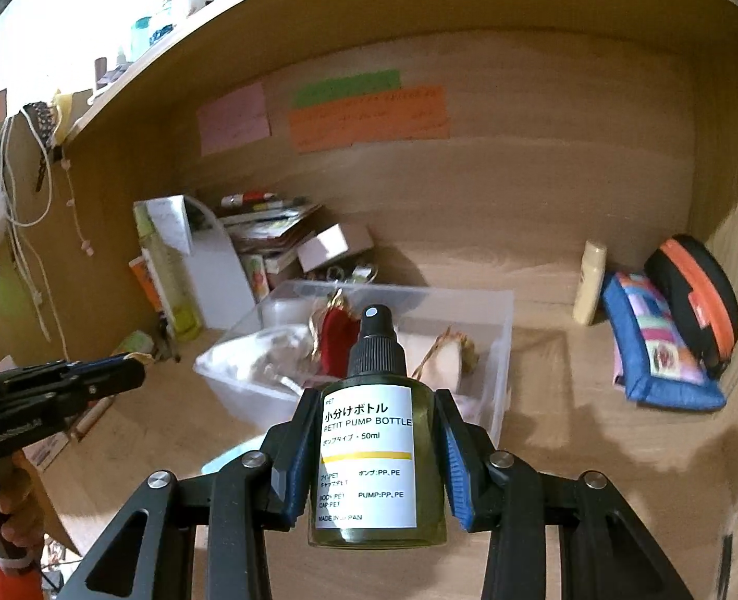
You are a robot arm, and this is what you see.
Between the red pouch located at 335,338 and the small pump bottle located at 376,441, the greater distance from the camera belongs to the red pouch.
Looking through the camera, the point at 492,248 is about 14.7 inches away.
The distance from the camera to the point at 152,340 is 16.8 inches.
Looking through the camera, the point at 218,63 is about 11.5 inches away.
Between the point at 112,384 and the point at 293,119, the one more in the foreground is the point at 112,384.
